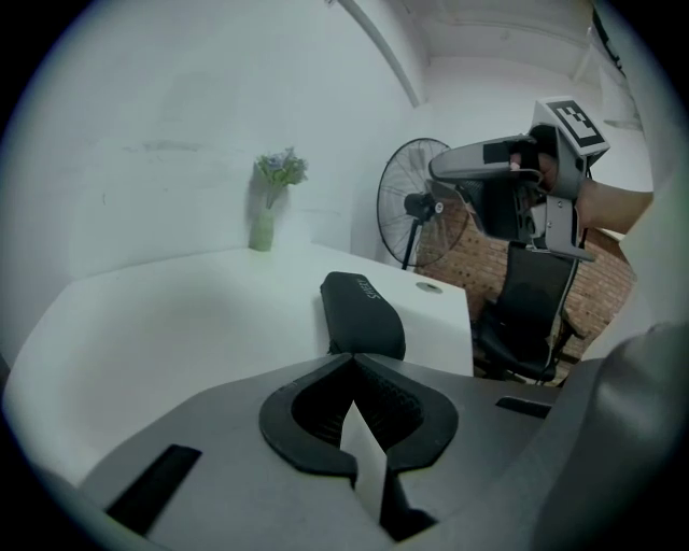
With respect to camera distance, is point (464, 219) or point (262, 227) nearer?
point (262, 227)

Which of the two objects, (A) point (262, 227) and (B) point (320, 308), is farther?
(A) point (262, 227)

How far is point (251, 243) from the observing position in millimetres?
465

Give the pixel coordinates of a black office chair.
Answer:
[528, 316]

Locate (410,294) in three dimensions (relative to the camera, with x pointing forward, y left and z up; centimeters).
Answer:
(32.8, -13.1, -4.2)

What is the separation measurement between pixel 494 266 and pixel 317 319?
6.153 feet

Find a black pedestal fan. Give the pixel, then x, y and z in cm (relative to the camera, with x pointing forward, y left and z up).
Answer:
(416,210), at (92.3, -41.6, 39.4)

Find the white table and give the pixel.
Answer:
[160, 335]

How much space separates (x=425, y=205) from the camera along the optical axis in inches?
34.19

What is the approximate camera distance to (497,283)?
1.321 metres

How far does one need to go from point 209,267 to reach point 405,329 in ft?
1.324

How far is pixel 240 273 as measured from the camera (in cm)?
29.8

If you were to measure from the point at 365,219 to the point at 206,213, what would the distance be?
83.8cm

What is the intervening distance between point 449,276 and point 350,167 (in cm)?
149.8

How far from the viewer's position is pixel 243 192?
40.4 centimetres

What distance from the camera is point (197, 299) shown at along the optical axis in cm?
19.1

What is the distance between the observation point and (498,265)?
128.6cm

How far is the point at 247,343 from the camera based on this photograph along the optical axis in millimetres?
149

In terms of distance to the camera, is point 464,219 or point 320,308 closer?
point 320,308

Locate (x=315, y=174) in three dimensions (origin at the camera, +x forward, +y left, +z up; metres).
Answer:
(0.594, 0.132, 0.404)
